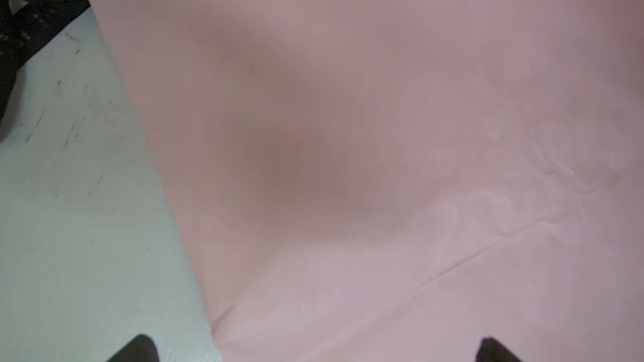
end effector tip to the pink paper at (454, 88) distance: 0.227 meters
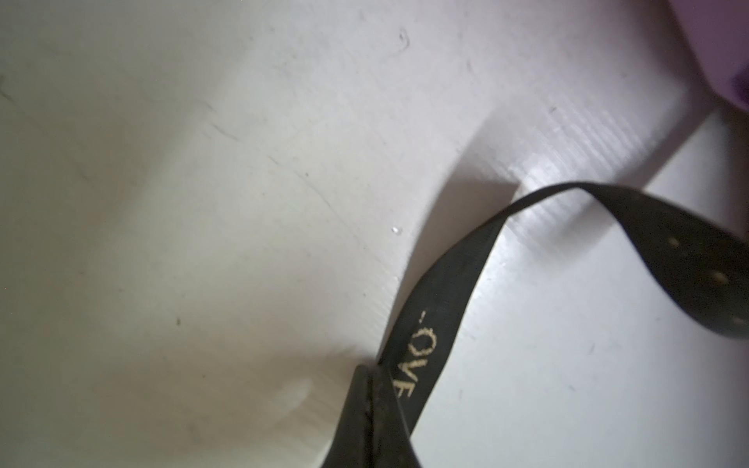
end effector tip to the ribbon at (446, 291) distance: 0.042 meters
